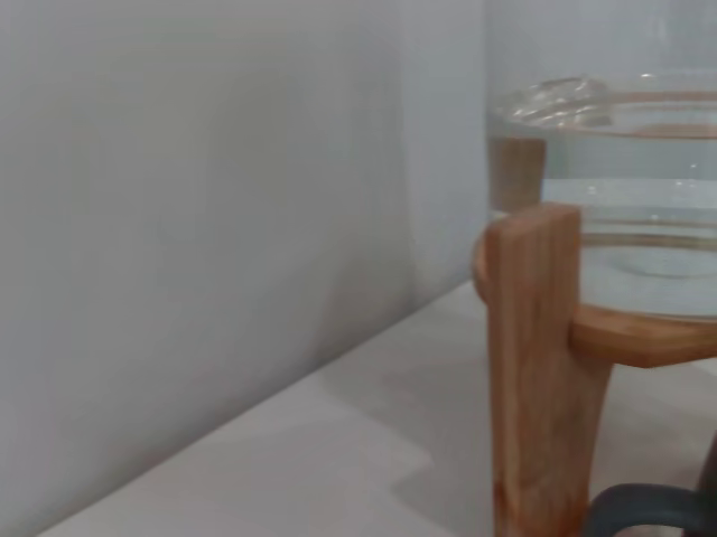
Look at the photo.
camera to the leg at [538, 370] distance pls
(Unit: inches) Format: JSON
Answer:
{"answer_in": 9.3}
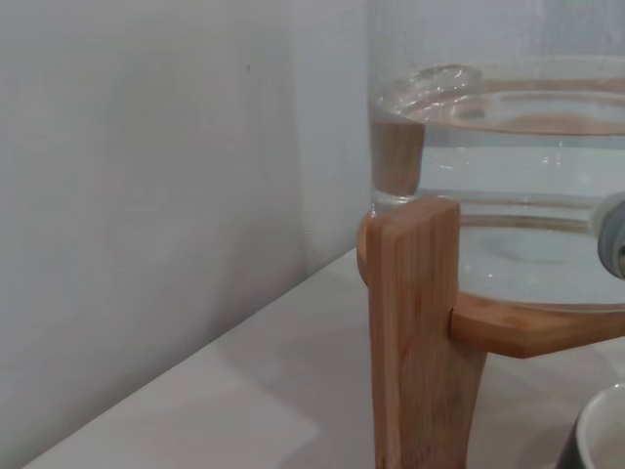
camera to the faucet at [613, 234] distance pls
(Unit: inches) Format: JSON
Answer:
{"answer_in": 7.7}
